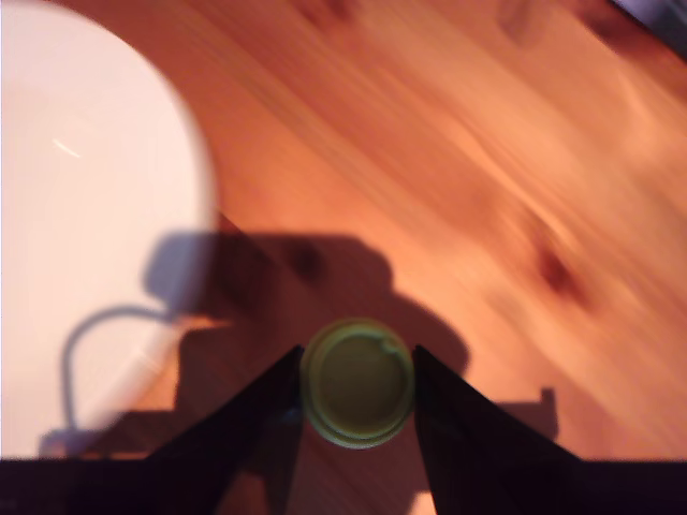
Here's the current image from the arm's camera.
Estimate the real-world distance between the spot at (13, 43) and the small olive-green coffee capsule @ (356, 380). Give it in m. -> 0.205
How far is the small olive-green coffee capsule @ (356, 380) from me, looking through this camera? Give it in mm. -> 115
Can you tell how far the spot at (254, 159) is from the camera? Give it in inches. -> 8.4
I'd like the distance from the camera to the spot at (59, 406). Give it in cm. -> 17.8
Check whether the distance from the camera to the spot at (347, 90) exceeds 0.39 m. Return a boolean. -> False
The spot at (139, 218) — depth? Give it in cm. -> 19.1
